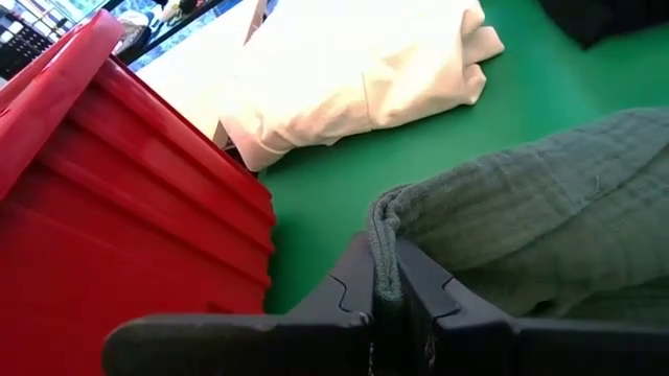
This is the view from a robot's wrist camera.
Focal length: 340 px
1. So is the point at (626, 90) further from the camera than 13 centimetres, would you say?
yep
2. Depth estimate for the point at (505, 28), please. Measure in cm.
around 35.7 centimetres
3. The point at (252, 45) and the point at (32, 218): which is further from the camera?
the point at (252, 45)
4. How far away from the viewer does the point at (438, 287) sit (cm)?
around 6.8 centimetres
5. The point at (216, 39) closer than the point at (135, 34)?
yep
